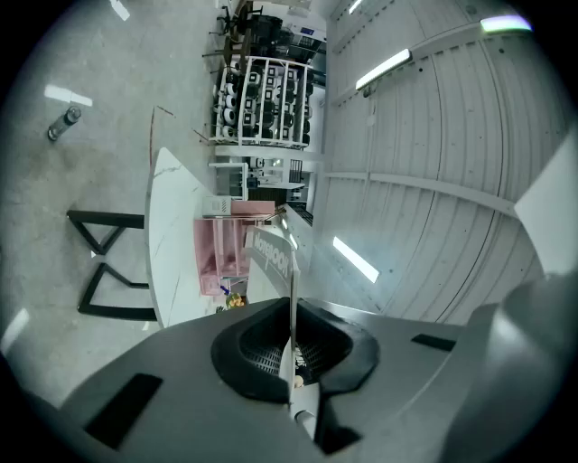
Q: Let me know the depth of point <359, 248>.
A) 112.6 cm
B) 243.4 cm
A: B
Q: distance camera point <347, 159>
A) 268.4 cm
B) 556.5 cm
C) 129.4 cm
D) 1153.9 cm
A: A
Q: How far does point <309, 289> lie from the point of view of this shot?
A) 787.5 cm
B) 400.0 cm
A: B
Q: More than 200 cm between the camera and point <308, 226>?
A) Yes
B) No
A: A
